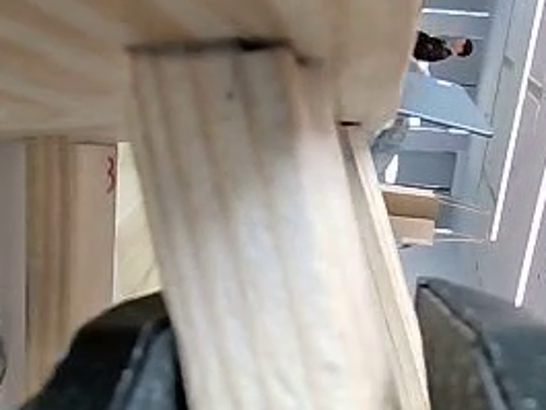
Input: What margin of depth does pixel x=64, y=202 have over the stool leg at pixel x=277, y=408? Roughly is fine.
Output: 172 mm.
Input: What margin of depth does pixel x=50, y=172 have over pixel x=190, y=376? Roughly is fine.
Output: 168 mm.
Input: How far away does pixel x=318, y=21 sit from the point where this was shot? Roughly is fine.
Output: 68 mm.
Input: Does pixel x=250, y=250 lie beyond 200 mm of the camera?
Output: No.
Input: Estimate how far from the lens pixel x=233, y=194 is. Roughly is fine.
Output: 73 mm.
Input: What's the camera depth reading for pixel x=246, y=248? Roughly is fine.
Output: 72 mm.
